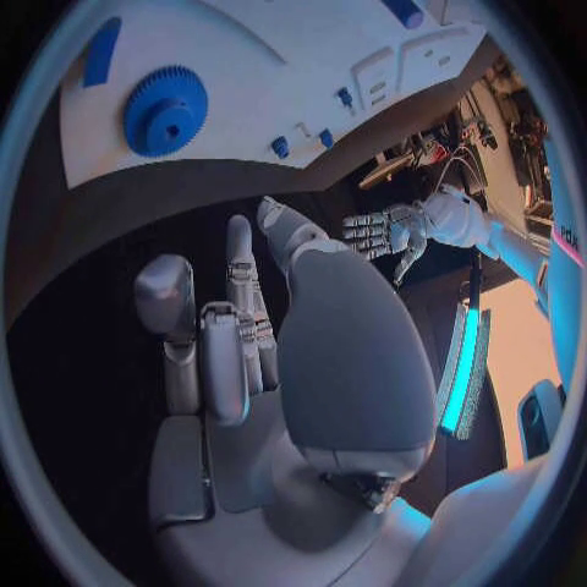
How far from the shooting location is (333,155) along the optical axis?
14.28 inches

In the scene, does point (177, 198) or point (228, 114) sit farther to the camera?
point (177, 198)

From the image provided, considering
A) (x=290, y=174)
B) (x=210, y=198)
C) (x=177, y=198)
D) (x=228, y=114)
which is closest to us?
(x=228, y=114)

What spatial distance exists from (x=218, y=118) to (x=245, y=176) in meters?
0.152

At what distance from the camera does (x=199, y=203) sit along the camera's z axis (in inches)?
9.41

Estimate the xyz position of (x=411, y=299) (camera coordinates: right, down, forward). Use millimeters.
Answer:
(2031, 74, 2290)

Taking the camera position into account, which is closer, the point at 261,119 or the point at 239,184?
the point at 261,119

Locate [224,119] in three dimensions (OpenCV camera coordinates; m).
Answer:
(-0.061, -0.131, 0.115)

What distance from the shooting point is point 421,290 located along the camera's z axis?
2.241 meters

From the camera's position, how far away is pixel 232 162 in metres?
0.194

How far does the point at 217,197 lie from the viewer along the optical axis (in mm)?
262

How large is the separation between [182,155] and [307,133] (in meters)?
0.159

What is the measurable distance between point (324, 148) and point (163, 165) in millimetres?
302

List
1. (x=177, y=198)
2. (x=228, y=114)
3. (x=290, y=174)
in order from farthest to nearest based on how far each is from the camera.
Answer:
(x=290, y=174)
(x=177, y=198)
(x=228, y=114)

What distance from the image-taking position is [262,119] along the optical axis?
0.465 ft

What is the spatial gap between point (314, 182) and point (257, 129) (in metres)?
0.429

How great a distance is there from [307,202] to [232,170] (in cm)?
105.9

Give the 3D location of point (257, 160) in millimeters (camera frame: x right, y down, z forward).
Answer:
(-48, -162, 219)

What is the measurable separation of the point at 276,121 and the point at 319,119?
77mm

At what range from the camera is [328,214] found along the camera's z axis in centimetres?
143.1

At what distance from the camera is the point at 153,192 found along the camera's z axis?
0.140 m

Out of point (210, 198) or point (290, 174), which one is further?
point (290, 174)

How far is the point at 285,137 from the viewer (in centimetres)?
19.8
